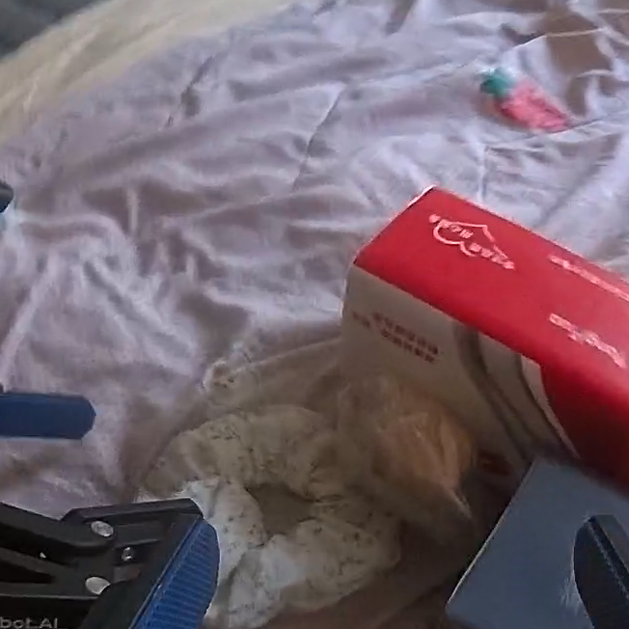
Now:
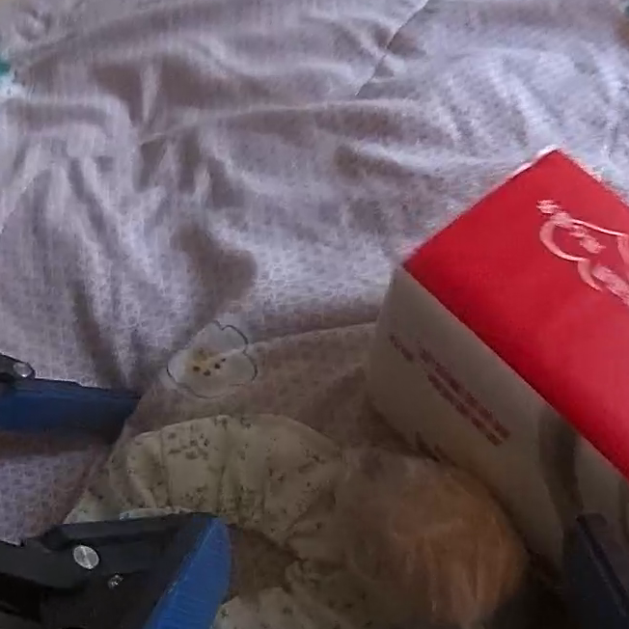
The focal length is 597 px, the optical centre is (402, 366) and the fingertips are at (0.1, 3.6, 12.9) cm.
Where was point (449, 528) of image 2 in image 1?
[416, 417]
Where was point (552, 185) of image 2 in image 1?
[435, 207]
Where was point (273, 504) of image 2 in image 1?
[293, 460]
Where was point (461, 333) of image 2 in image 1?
[396, 294]
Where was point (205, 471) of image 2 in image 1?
[240, 447]
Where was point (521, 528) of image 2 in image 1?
[465, 424]
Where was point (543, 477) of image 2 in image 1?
[466, 372]
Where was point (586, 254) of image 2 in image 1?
[462, 239]
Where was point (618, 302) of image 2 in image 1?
[488, 260]
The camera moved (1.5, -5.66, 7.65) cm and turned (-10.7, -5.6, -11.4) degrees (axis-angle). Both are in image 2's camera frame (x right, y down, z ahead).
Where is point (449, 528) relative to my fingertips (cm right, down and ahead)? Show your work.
Match in image 1: (416, 417)
Lens distortion: small
Without the rotation = (416, 417) rotated by (10.7, 5.6, 11.4) degrees = (475, 313)
Parallax in y = 313 - 528 = -215 px
Pixels from centre = 313 - 366 = -53 px
Depth = (focal length × move down - pixels from centre × move ahead) / parallax = (597 × (-5.66) - (-53) × 7.65) / (-215) = (-3379.02 - (-405.45)) / (-215) = -2973.57 / (-215) = 13.8 cm
Right of the camera = (x - centre x) × depth / focal length = (449 - 402) × 13.8 / 597 = 1.1 cm
Down from the camera = (y - centre y) × depth / focal length = (528 - 366) × 13.8 / 597 = 3.7 cm
From the fingertips = (right, down, depth) - fingertips = (1.1, 3.7, 13.8) - (0.1, 3.6, 12.9) = (1.0, 0.1, 0.9) cm
Between the fingers? maybe
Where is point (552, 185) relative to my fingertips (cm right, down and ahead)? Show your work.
Match in image 1: (435, 207)
Lens distortion: significant, but it mostly cancels in the depth
Without the rotation = (435, 207) rotated by (10.7, 5.6, 11.4) degrees = (544, 94)
Parallax in y = 94 - 185 = -91 px
Pixels from centre = 94 - 366 = -272 px
Depth = (focal length × move down - pixels from centre × move ahead) / parallax = (597 × (-5.66) - (-272) × 7.65) / (-91) = (-3379.02 - (-2080.8)) / (-91) = -1298.22 / (-91) = 14.3 cm
Right of the camera ≈ 3.8 cm
Down from the camera ≈ -4.6 cm
From the fingertips = (right, down, depth) - fingertips = (3.8, -4.6, 14.3) - (0.1, 3.6, 12.9) = (3.7, -8.2, 1.4) cm
Between the fingers? no
